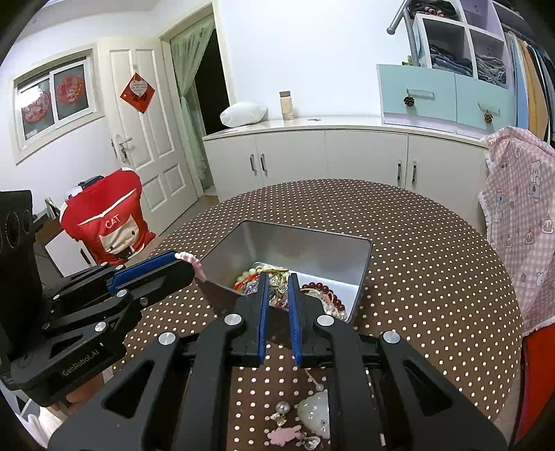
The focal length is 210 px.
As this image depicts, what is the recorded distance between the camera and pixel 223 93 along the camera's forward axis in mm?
1864

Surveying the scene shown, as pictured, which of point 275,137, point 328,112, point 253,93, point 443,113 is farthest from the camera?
point 253,93

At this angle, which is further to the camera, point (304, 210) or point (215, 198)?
point (215, 198)

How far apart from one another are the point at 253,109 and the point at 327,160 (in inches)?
28.07

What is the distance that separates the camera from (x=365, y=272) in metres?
0.149

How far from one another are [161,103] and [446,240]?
2.294 meters

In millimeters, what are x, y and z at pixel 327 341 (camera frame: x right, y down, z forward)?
(19, 43, 71)

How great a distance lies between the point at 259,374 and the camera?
0.497ft

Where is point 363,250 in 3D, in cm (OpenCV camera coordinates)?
(7.9, 2.2, 18.5)

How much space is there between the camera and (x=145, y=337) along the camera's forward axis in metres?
0.187

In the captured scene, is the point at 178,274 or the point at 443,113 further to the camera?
the point at 443,113

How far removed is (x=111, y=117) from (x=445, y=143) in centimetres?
209.8

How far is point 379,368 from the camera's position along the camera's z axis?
5.8 centimetres

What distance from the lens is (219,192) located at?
4.539 feet

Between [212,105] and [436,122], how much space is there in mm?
2174

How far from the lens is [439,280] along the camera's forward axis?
0.192 metres

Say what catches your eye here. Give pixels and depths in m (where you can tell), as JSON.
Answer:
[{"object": "pearl", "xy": [283, 406], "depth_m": 0.119}, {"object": "flat pink charm", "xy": [284, 434]}, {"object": "dotted table", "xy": [434, 278], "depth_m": 0.197}, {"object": "gold charm", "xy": [278, 280], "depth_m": 0.229}, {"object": "pale pendant", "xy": [314, 411]}, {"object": "box", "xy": [305, 243], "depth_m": 0.215}]

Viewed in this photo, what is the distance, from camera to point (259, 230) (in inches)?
9.33
